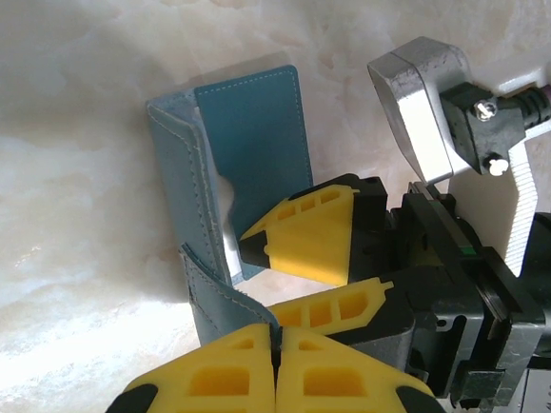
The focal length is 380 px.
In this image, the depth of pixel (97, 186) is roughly 0.152 m.
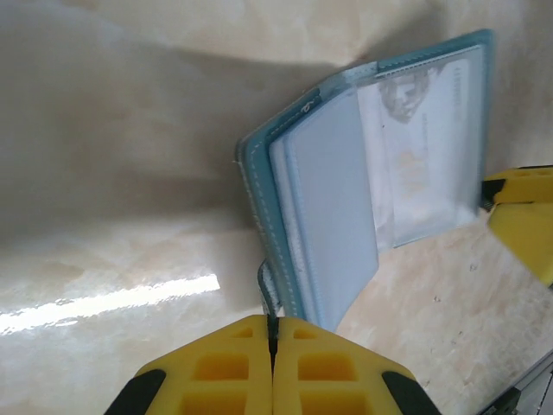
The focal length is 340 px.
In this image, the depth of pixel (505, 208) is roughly 0.174 m.
